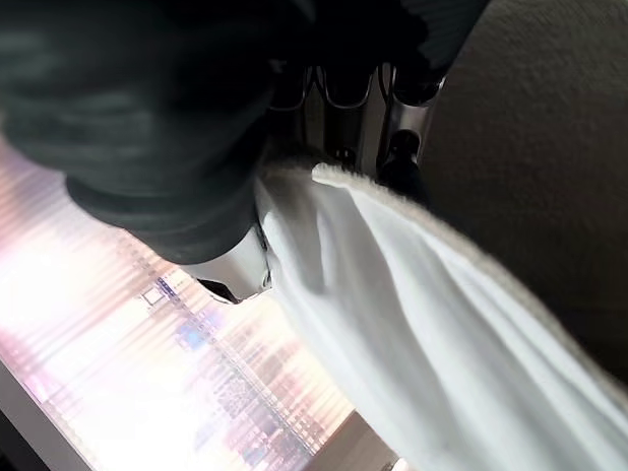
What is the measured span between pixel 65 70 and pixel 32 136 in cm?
3.7

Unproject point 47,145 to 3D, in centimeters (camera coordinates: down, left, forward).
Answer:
(-3.2, 9.5, 11.2)

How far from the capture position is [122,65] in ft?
0.305

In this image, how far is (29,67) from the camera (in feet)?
0.288

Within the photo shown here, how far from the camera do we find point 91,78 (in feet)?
0.303

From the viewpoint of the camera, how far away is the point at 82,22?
0.083m

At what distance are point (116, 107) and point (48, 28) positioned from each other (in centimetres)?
2.5

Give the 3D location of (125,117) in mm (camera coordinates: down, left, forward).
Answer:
(-39, 62, 106)

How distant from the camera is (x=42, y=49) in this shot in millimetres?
84

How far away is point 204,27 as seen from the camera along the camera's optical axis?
0.103 m

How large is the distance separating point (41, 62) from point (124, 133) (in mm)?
28

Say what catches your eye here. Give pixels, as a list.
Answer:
- duvet [423, 318]

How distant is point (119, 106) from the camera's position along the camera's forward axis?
102 millimetres

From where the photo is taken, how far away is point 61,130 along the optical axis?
108 mm
